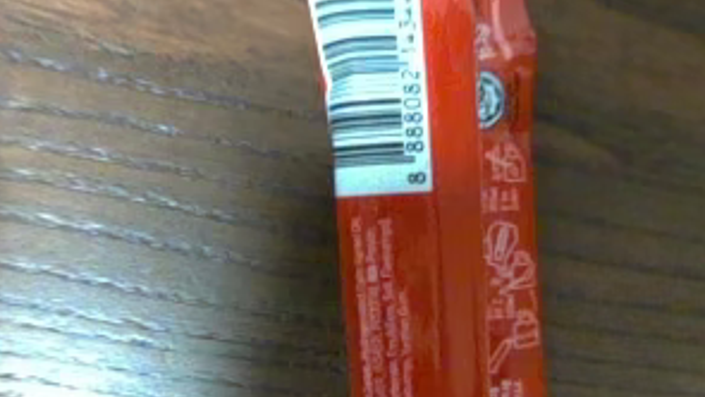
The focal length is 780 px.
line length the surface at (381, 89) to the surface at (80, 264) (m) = 0.050
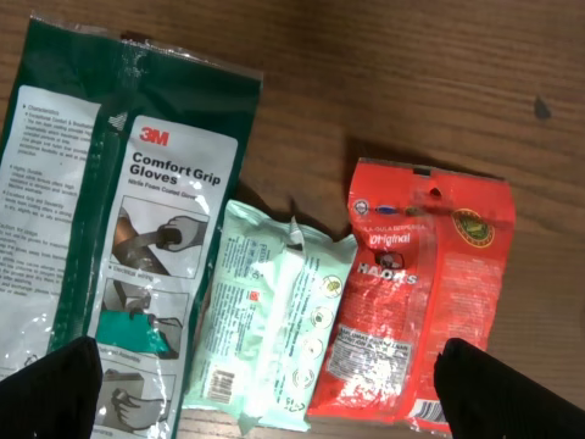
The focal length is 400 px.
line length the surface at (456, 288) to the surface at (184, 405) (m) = 0.173
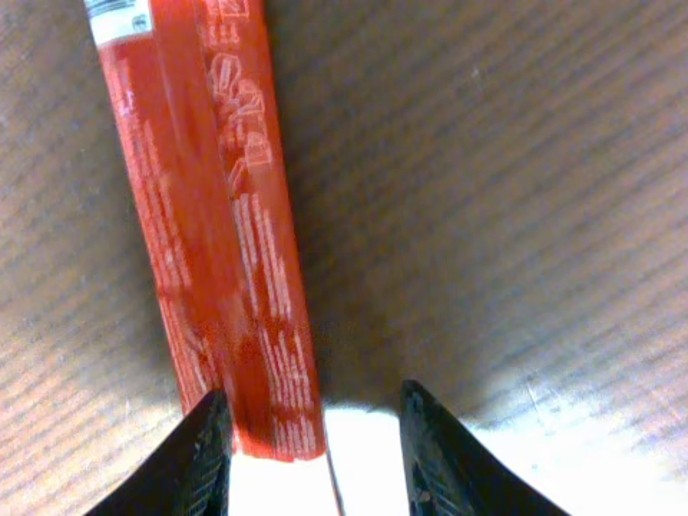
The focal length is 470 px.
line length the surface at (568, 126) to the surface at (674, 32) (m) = 0.022
